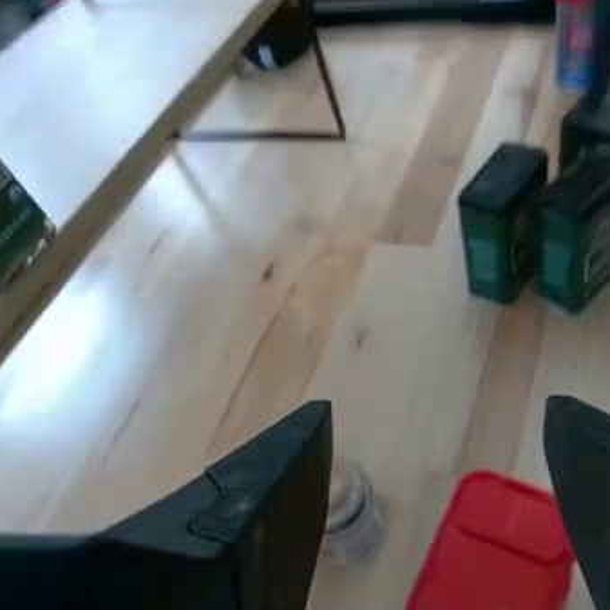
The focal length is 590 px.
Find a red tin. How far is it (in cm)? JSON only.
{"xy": [493, 558], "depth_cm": 20.4}
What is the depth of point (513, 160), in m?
0.331
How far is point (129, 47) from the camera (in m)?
0.381
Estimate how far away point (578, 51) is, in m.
0.471
